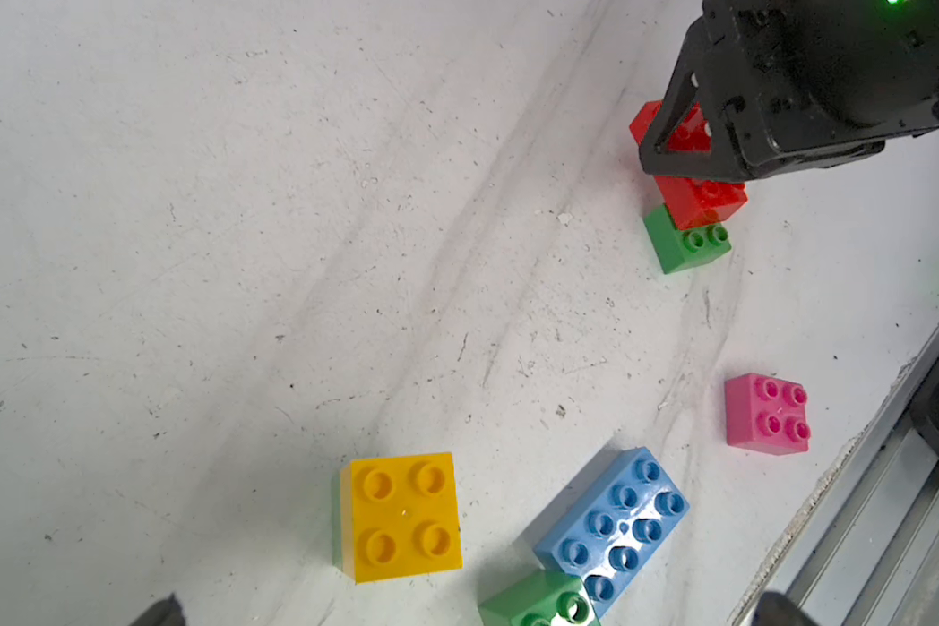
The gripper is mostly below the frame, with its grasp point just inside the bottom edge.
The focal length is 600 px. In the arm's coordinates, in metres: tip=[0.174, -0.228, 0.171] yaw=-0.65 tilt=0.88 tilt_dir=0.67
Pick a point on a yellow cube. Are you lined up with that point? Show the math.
Yellow cube: pixel (400, 517)
Where the gripper would land if lowered straight down: (360, 585)
Offset right in the image ≈ 0.010 m
Offset up in the image ≈ 0.016 m
Image right, in the arm's axes = (cos(yaw), sin(yaw)) = (cos(-0.65), sin(-0.65)) = (0.796, -0.605)
Image up, in the arm's axes = (-sin(yaw), cos(yaw)) = (0.605, 0.796)
Move = offset right * image right + offset up * image up = 0.010 * (0.796, -0.605) + 0.016 * (0.605, 0.796) = (0.018, 0.007) m
Target = tip + move = (0.174, -0.228) + (0.018, 0.007) = (0.192, -0.221) m
Length of the move = sqrt(0.018^2 + 0.007^2) = 0.019 m
Lined up (within 0.02 m)? 0.019 < 0.02, so yes
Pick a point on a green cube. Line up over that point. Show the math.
Green cube: pixel (686, 242)
Where the gripper would land if lowered straight down: (360, 585)
Offset right in the image ≈ 0.166 m
Offset up in the image ≈ 0.141 m
Image right, in the arm's axes = (cos(yaw), sin(yaw)) = (cos(-0.65), sin(-0.65)) = (0.796, -0.605)
Image up, in the arm's axes = (-sin(yaw), cos(yaw)) = (0.605, 0.796)
Move = offset right * image right + offset up * image up = 0.166 * (0.796, -0.605) + 0.141 * (0.605, 0.796) = (0.217, 0.012) m
Target = tip + move = (0.174, -0.228) + (0.217, 0.012) = (0.391, -0.216) m
Length of the move = sqrt(0.217^2 + 0.012^2) = 0.217 m
Lined up already (within 0.02 m)? 0.217 >= 0.02, so no
